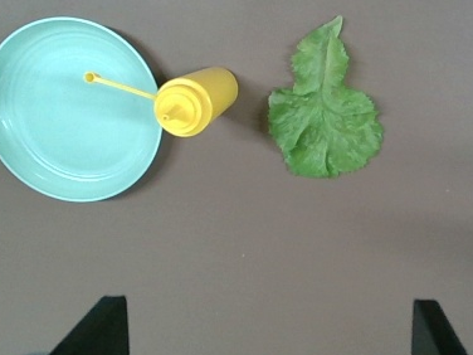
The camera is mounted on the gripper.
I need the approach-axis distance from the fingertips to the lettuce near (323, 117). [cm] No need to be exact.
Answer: Around 36 cm to go.
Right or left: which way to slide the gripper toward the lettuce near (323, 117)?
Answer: From what I can see, right.
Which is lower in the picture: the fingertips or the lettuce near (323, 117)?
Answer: In the picture, the fingertips appear lower than the lettuce near (323, 117).
